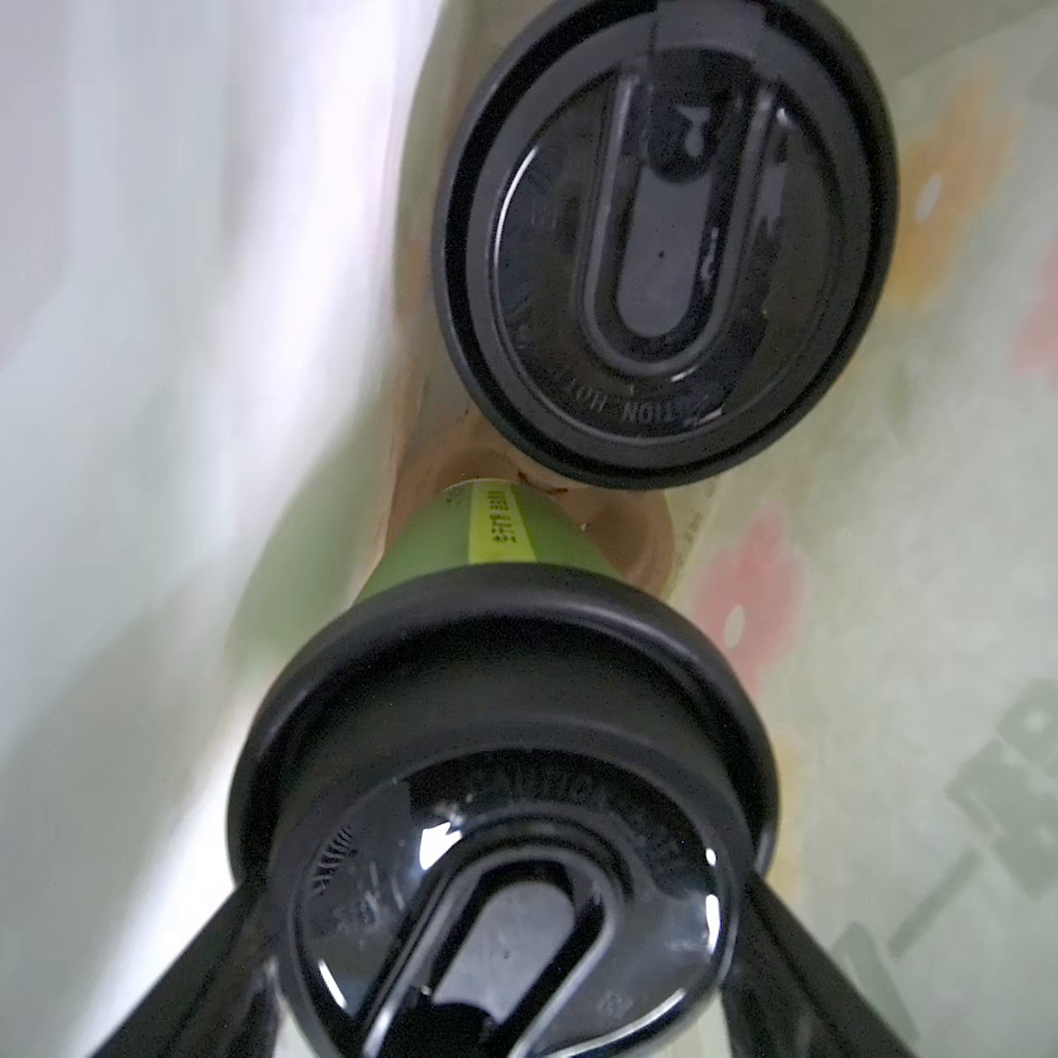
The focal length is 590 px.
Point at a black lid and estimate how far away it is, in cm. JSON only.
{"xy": [502, 799], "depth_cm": 7.7}
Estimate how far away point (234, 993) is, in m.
0.071
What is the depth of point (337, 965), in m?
0.079
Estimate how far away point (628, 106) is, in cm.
8.6
